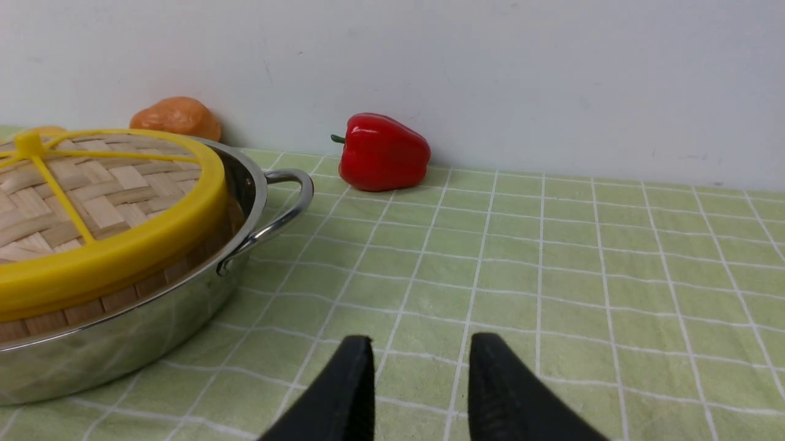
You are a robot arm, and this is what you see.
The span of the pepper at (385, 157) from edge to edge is 3.4 inches.
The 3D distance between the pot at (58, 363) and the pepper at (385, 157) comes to 12.6 inches.
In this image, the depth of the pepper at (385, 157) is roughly 20.9 inches.
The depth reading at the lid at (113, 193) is 13.7 inches.
